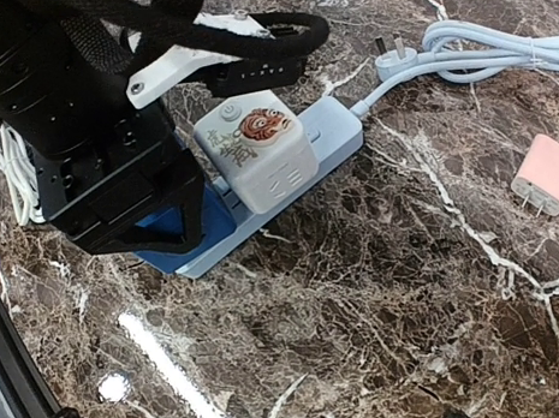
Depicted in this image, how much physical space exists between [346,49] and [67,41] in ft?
0.905

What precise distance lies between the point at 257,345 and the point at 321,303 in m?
0.054

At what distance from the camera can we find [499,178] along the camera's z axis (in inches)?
10.98

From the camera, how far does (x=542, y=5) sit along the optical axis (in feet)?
1.059

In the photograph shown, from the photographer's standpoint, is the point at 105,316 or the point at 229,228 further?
the point at 105,316

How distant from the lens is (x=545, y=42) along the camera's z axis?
26.7 centimetres

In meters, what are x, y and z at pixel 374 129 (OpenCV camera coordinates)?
(0.076, -0.064, 0.318)

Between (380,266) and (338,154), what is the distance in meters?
0.085

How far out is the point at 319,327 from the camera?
275mm

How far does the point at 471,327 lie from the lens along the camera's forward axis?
0.249m

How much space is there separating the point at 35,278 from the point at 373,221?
1.041ft

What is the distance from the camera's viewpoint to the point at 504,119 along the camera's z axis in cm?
29.4

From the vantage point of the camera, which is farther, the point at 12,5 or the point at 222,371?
the point at 222,371

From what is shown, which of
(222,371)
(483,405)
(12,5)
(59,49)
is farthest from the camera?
(222,371)

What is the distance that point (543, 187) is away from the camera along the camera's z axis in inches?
9.56

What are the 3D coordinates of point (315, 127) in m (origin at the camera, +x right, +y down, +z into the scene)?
(0.027, -0.060, 0.301)

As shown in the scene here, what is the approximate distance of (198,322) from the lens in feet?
0.973

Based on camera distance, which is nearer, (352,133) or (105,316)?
(352,133)

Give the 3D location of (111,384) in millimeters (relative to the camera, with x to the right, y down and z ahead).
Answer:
(-136, 142, 294)

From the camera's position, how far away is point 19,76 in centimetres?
12.2

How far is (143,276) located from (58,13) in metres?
0.251

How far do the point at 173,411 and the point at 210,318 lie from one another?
0.255 ft

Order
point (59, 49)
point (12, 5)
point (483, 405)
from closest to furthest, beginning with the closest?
1. point (12, 5)
2. point (59, 49)
3. point (483, 405)
